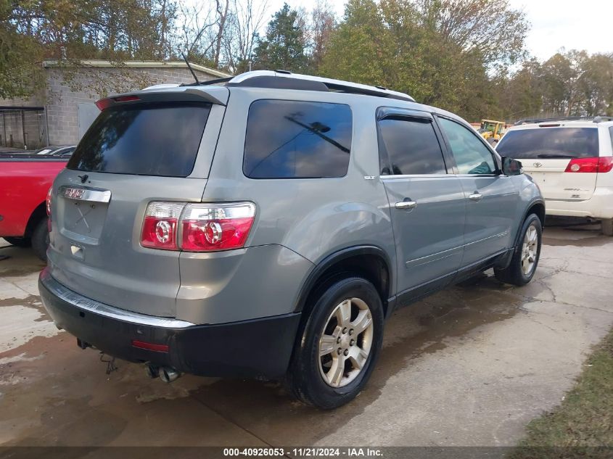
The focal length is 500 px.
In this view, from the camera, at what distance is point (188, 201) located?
2334 mm

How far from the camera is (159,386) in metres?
3.36

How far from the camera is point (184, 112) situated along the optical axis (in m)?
2.61

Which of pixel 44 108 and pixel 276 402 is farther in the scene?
pixel 44 108

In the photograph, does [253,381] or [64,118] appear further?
[64,118]

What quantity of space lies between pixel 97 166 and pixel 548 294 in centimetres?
460

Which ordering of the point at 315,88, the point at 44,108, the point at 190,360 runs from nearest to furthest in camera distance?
1. the point at 190,360
2. the point at 315,88
3. the point at 44,108

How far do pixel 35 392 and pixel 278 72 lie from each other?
2.60 metres

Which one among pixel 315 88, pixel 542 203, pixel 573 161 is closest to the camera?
pixel 315 88

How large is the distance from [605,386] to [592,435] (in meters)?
0.67

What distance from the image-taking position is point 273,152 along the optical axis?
8.70ft

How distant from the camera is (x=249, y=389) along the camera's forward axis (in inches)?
131

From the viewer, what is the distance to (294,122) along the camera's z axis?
2.83m

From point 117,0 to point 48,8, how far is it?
2284mm

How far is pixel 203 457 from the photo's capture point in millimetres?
2584

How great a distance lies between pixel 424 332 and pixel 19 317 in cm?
364

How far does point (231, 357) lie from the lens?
245cm

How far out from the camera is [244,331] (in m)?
2.43

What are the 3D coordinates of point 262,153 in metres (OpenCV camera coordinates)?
(-0.23, -0.40, 2.60)

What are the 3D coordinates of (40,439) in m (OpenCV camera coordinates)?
(-1.47, 1.16, 2.74)

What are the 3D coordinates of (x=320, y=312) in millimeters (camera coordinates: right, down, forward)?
(76, 461, 2746)

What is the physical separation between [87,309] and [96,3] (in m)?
13.6
